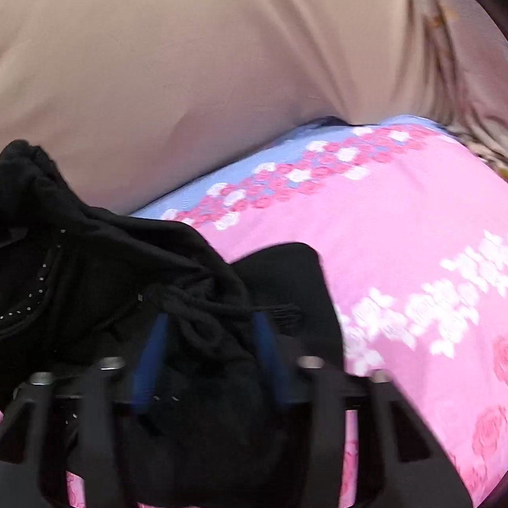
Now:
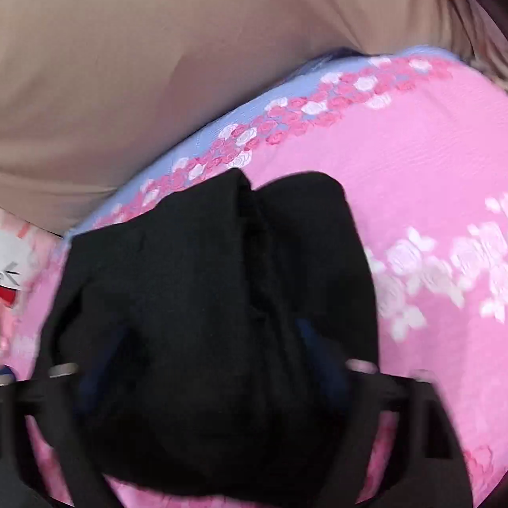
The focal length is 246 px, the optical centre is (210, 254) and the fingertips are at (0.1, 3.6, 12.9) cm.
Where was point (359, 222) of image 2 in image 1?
[330, 284]
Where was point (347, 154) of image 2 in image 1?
[325, 222]
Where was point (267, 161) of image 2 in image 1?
[253, 224]
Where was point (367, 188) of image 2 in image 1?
[340, 254]
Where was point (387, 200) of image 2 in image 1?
[356, 264]
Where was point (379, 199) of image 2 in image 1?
[349, 264]
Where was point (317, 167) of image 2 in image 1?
[297, 234]
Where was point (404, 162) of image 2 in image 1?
[373, 230]
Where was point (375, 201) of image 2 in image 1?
[346, 265]
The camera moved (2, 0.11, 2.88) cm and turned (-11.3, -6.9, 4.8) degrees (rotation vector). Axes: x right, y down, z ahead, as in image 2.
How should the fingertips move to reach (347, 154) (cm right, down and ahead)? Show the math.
In image 1: (325, 222)
Lens distortion: too large to triangulate
Depth by eye ≈ 18.8 cm
Right of the camera ≈ 12.8 cm
Down from the camera ≈ -9.3 cm
Offset = (right, down, depth) − fingertips = (12.8, -9.3, 18.8) − (0.1, 3.6, 12.9) = (12.7, -12.9, 5.9) cm
Between the fingers? no
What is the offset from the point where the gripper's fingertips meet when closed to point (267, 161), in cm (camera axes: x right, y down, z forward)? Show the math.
In image 1: (253, 224)
Lens distortion: too large to triangulate
Depth by eye ≈ 26.6 cm
Right of the camera ≈ 6.6 cm
Down from the camera ≈ -10.9 cm
Offset = (right, down, depth) − fingertips = (6.6, -10.9, 26.6) − (0.1, 3.6, 12.9) = (6.5, -14.5, 13.7) cm
Between the fingers? no
